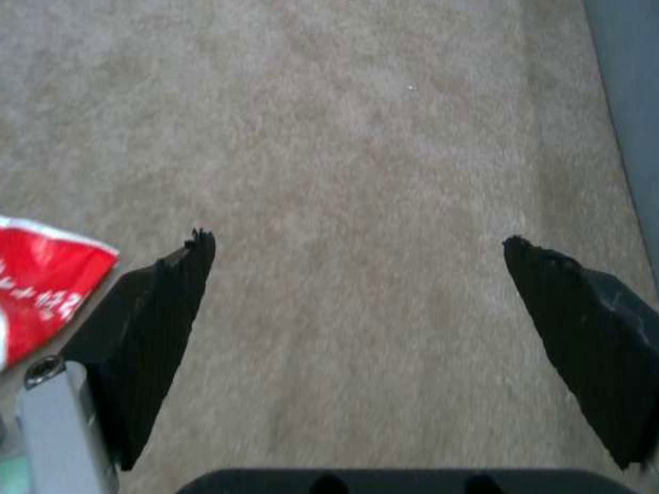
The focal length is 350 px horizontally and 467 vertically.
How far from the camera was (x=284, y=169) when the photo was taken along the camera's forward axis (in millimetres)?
367

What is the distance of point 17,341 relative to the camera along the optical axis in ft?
0.79

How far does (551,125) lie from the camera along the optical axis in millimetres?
462

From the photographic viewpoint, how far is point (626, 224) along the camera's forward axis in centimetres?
40.0

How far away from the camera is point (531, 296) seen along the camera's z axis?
0.11 m

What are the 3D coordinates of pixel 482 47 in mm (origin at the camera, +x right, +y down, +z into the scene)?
(231, -226, 519)

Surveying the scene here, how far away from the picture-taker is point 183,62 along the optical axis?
418 millimetres

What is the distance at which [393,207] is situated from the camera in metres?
0.36

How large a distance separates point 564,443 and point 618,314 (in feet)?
0.86

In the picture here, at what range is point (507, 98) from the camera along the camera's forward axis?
474mm

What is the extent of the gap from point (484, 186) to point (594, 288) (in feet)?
1.10

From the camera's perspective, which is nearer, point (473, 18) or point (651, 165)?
point (651, 165)

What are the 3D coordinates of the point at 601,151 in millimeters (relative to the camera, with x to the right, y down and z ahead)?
(359, -95, 453)

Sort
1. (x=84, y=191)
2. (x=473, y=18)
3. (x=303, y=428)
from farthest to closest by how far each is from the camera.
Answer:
1. (x=473, y=18)
2. (x=84, y=191)
3. (x=303, y=428)

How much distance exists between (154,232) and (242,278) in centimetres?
8.8

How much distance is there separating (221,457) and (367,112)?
1.046 feet

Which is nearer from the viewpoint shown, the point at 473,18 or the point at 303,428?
the point at 303,428

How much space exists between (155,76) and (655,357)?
1.503 ft

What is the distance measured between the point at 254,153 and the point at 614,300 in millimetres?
336

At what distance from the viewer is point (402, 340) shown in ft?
0.99

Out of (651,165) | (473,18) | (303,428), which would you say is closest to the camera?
(303,428)

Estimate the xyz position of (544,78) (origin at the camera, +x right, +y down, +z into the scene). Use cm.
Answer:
(31.9, -18.8, 50.8)
